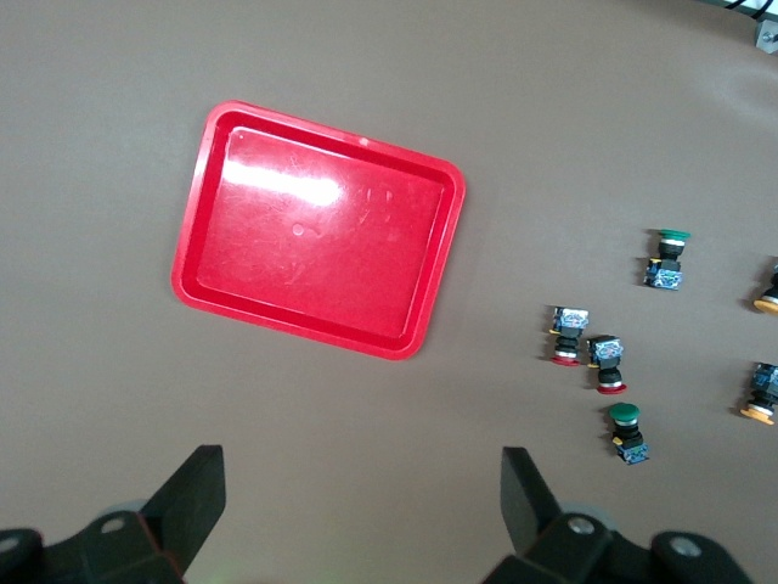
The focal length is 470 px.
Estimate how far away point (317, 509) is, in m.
0.67
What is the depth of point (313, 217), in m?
0.62
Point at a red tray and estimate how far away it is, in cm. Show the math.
Pixel: (317, 231)
Endpoints: (190, 197), (442, 268)
Size in the image = √((442 − 190)² + (268 − 197)²) = 262 px
Actual size ≈ 33.1 cm
Depth = focal length × actual size / size in the image = 470 × 33.1 / 262 = 59.4 cm
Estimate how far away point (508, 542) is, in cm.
69.4
